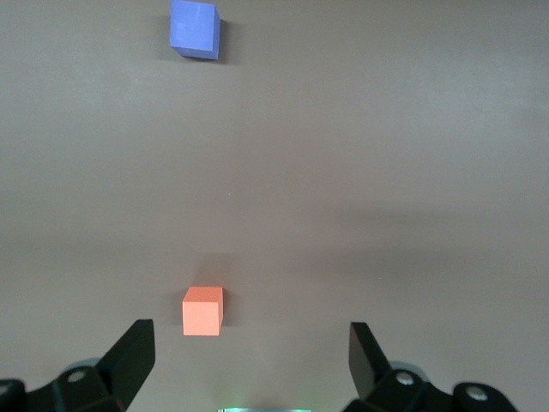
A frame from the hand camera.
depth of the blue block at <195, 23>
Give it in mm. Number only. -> 455
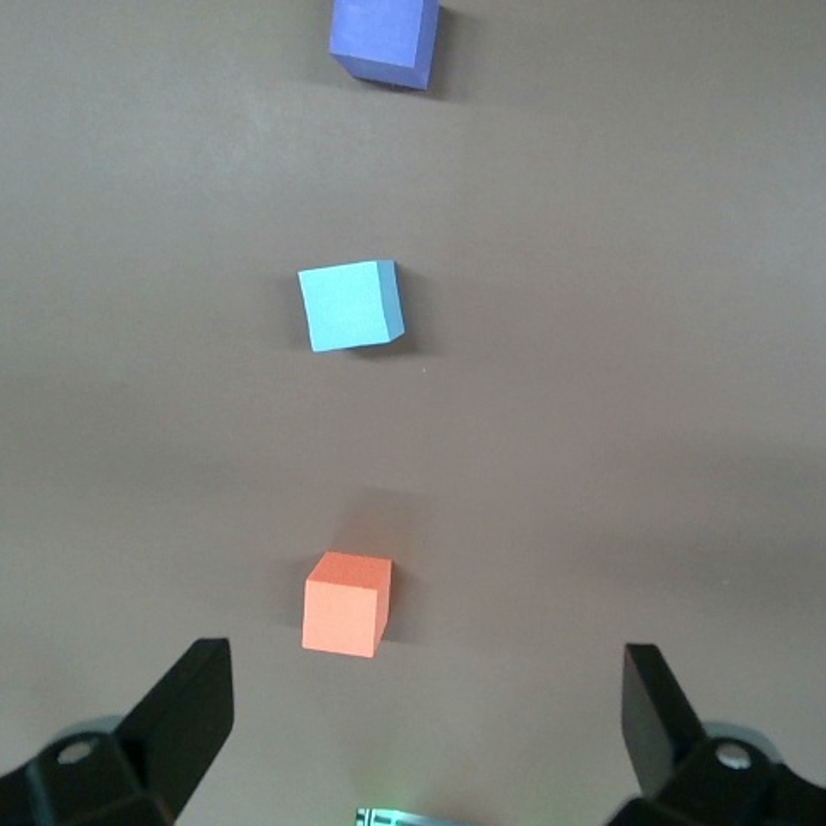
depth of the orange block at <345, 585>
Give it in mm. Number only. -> 545
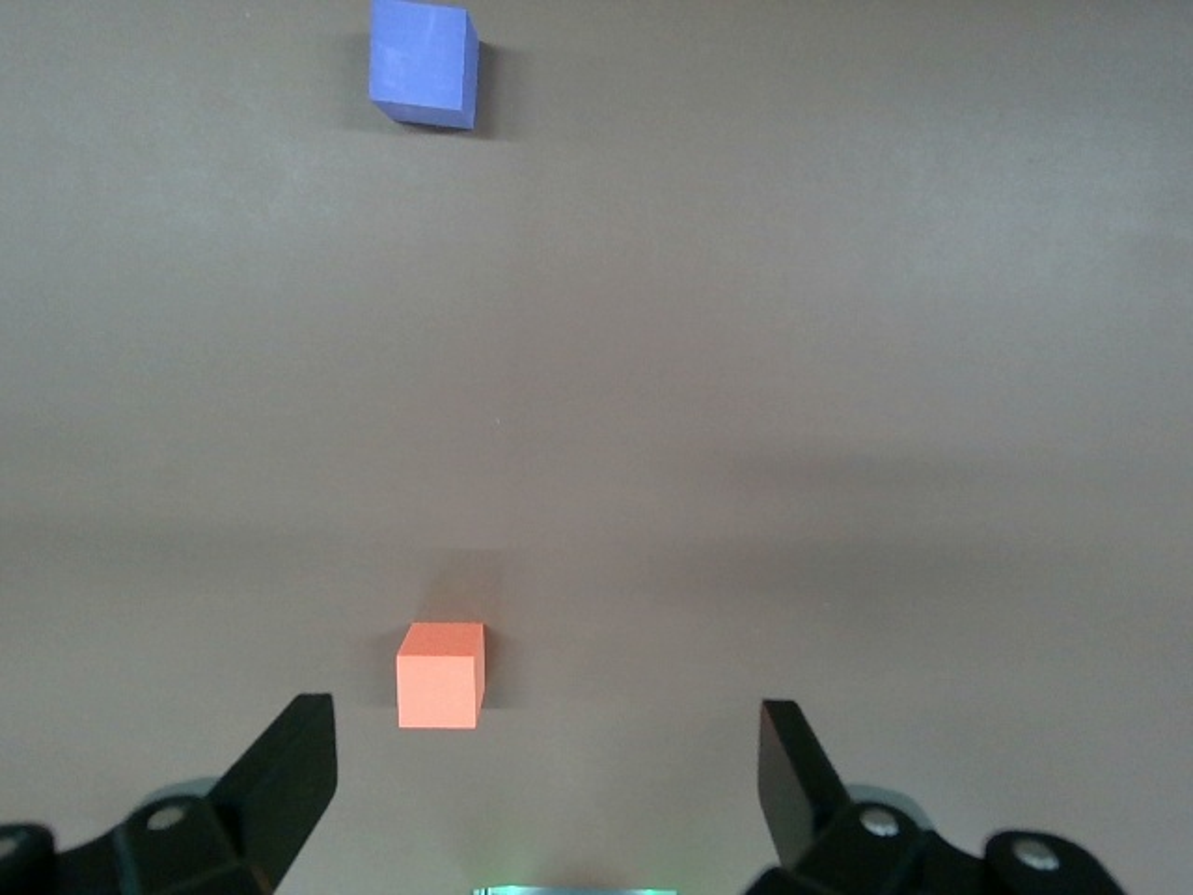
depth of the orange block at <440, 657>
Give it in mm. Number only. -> 557
